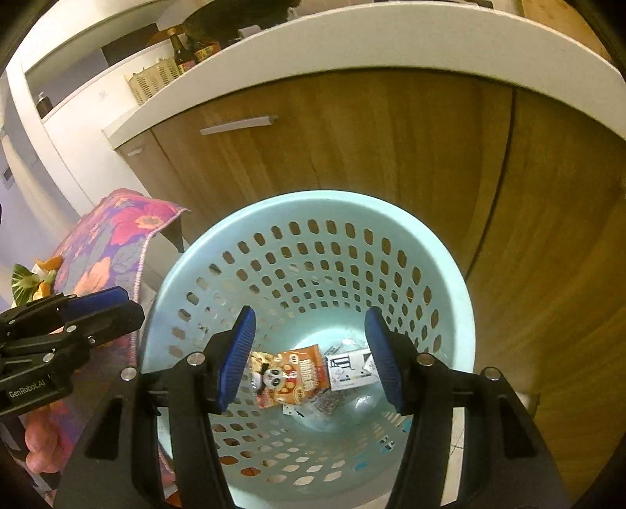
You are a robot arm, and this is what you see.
1. depth of point x=155, y=82
(Unit: m)
0.542
2. Can you tell how far point x=217, y=228 is from the camera? (Unit: m)
0.243
3. Work out how far point x=319, y=172 is from the camera's viewpoint. (Unit: m)
0.276
4. From the camera, how far is point x=341, y=89? (Unit: m)
0.175
5. Check the photo: how much farther is point x=329, y=306 than point x=442, y=320? (Unit: m)
0.222
